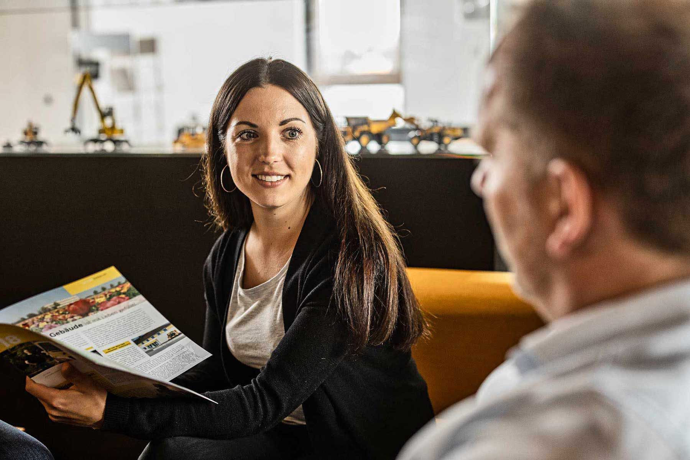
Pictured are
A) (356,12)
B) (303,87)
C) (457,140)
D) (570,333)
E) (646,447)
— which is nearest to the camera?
(646,447)

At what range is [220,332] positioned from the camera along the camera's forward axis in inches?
52.9

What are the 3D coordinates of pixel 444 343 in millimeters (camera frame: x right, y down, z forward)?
(217, 248, 1458)

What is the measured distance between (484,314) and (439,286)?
0.43ft

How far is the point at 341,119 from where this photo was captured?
202 cm

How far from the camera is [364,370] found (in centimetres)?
117

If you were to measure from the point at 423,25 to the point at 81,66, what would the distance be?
2.42 metres

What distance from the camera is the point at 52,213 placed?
2092 mm

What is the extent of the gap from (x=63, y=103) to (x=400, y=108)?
2.42m

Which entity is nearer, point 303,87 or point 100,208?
point 303,87

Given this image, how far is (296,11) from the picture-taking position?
436 cm

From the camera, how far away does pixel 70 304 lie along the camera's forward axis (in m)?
1.18

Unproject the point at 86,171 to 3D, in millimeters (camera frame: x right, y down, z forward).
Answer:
(-794, -180, 2055)

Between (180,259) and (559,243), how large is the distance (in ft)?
5.59

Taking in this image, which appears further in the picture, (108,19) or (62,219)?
(108,19)

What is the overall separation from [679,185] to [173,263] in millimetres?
1770

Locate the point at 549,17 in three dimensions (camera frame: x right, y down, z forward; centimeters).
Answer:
(13, -14, 43)

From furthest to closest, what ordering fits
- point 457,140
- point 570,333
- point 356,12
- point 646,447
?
point 356,12 → point 457,140 → point 570,333 → point 646,447

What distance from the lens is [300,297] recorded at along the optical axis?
44.9 inches

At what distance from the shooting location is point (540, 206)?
443 millimetres

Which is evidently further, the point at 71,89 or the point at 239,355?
the point at 71,89

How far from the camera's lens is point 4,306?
216 centimetres

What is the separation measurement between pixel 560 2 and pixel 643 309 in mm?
199
